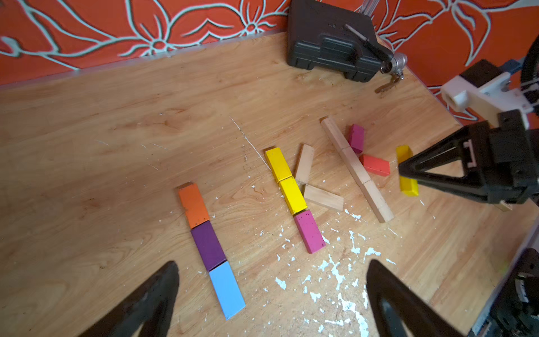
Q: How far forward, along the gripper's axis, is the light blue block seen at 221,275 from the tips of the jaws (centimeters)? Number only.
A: 10.6
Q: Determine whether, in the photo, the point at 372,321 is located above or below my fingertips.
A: below
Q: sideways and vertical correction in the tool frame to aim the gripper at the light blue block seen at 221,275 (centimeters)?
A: left by 7.1, down by 16.3
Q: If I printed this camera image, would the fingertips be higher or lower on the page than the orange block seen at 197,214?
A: lower
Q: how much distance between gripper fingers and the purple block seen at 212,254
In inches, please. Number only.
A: 8.3
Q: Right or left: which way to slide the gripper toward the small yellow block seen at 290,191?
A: right
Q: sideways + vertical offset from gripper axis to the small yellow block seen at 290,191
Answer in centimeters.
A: right by 3.2, down by 10.5
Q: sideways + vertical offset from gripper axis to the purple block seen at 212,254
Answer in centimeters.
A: left by 8.7, down by 14.5
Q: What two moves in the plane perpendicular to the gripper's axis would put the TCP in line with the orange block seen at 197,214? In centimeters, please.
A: left by 11.5, down by 10.8
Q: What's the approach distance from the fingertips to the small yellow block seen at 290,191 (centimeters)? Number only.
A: 21.5
